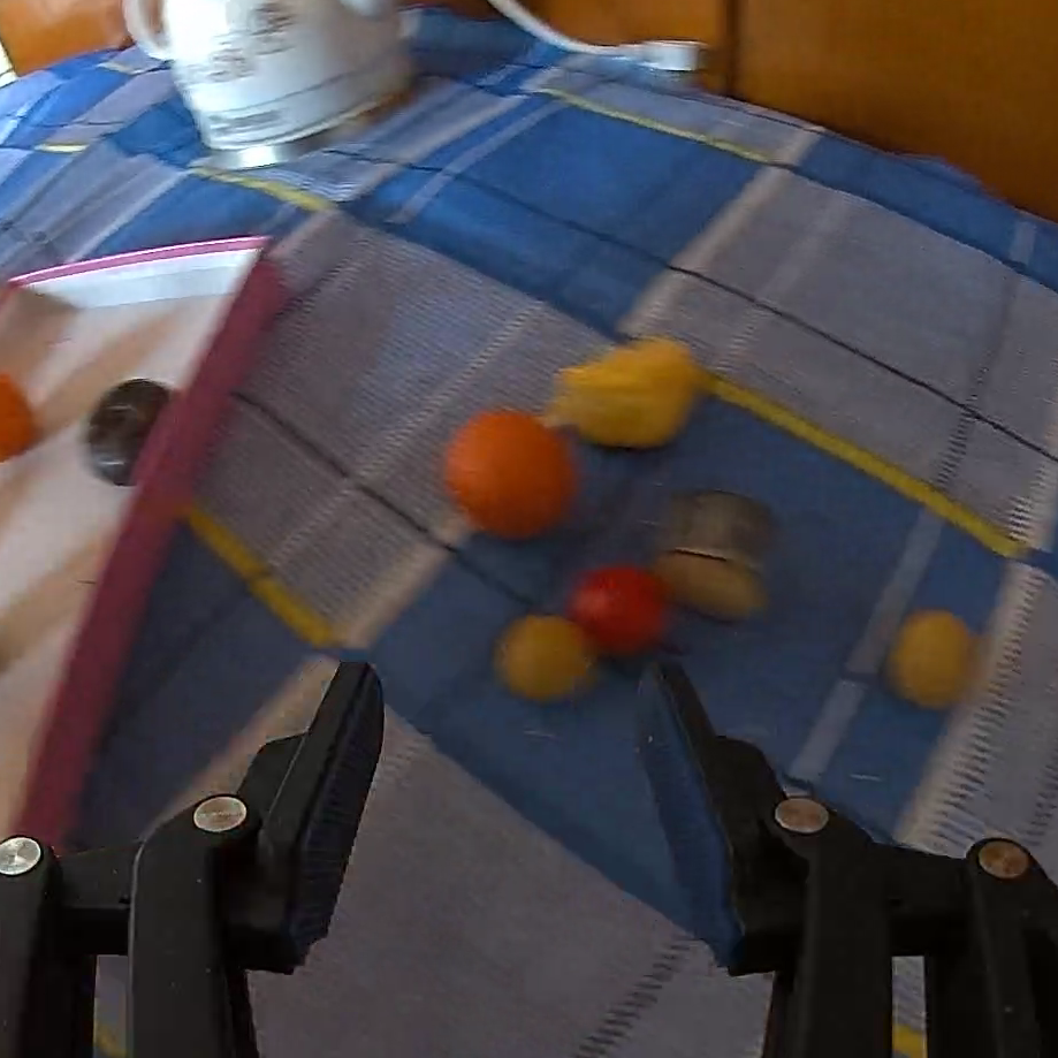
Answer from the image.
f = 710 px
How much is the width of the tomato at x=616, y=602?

1.1 in

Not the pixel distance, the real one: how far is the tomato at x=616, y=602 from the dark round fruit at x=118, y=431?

7.6 in

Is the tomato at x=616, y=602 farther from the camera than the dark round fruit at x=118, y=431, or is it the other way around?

the dark round fruit

